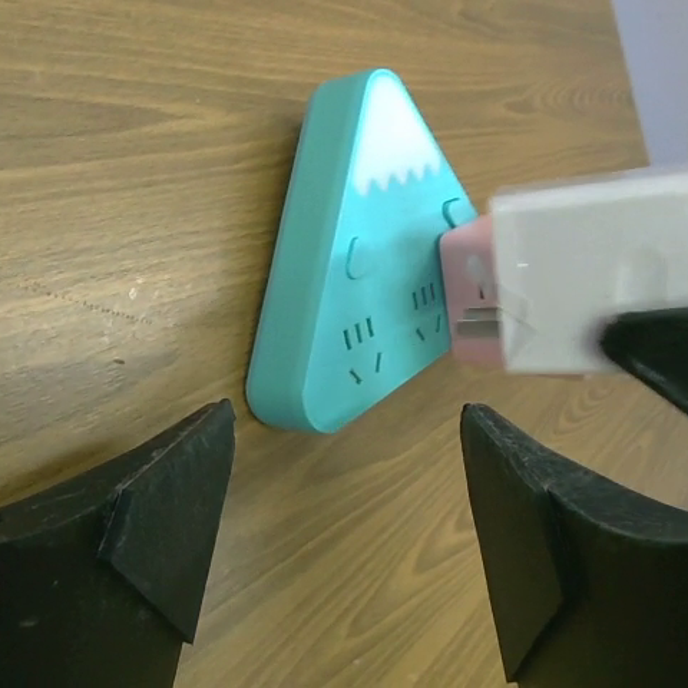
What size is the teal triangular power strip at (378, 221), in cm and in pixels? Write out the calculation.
True size ≈ 12.9 cm
Endpoints: (333, 431), (406, 92)
Size in the image = √((406 − 333)² + (431 − 92)²) = 347 px
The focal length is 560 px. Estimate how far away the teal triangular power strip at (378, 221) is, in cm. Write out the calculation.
Depth = focal length × true size ÷ size in the image = 560 × 12.9 ÷ 347 = 20.8 cm
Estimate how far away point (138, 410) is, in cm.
17.6
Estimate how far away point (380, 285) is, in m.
0.208
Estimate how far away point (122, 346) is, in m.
0.175
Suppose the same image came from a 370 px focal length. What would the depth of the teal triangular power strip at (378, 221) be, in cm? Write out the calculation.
Depth = focal length × true size ÷ size in the image = 370 × 12.9 ÷ 347 = 13.8 cm
